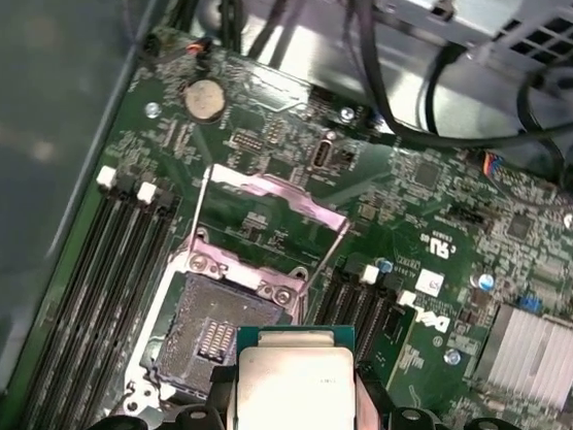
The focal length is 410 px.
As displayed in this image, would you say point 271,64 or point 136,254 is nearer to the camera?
point 136,254

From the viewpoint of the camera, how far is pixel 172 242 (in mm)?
208

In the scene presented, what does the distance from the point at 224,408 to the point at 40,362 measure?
0.138 metres

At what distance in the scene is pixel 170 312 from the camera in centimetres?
20.7

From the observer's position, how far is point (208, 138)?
0.693 feet

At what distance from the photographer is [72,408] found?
0.203m

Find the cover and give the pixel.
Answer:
[280, 192]

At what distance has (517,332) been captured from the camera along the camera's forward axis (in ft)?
0.702

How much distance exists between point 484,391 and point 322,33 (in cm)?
21.5

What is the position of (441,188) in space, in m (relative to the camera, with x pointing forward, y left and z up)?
(0.221, -0.083, 0.014)

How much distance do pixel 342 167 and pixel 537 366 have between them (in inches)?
5.72

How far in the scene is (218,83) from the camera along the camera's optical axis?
0.692 feet

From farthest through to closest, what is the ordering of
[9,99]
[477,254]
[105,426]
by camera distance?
[477,254] → [9,99] → [105,426]

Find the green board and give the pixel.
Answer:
(460, 201)

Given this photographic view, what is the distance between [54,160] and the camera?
170 mm

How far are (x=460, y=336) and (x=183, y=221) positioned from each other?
159 millimetres

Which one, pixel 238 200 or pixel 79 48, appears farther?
pixel 238 200

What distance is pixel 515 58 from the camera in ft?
0.770

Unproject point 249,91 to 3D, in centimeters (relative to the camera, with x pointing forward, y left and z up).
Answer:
(21.3, 1.9, 6.5)
